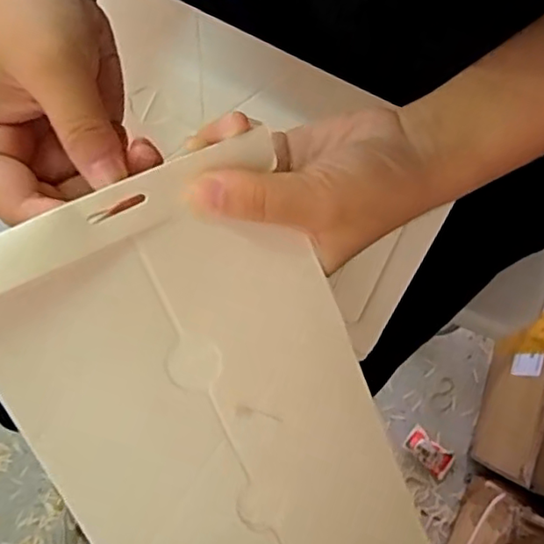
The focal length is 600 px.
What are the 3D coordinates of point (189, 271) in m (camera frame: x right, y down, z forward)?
(-0.031, 0.000, 0.235)

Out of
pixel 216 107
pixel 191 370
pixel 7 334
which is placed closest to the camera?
pixel 7 334

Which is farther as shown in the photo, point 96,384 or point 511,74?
point 511,74

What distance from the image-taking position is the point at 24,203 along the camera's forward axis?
0.227 m

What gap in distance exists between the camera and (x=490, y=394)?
815 mm

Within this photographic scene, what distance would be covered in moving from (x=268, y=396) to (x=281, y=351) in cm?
1.9

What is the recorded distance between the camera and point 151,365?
23.5 centimetres

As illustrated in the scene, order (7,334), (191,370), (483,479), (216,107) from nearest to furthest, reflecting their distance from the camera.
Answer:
1. (7,334)
2. (191,370)
3. (216,107)
4. (483,479)

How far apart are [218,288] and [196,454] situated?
0.068m

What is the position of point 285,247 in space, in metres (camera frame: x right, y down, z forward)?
(0.006, -0.010, 0.245)

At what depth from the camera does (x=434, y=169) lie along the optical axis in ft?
0.806

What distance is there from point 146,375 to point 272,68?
0.670 feet

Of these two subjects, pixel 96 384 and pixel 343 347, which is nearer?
pixel 96 384

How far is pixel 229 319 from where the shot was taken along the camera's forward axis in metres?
0.242

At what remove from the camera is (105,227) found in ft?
0.713

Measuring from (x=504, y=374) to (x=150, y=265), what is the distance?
662mm

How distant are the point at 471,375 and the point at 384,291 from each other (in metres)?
0.581

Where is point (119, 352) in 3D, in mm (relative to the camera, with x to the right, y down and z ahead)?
(-56, 30, 229)

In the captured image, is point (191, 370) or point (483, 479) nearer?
point (191, 370)

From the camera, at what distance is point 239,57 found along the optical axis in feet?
1.171

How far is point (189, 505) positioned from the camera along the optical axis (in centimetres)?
24.8

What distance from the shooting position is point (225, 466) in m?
0.249

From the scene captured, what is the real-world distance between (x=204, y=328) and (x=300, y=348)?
4.1 cm
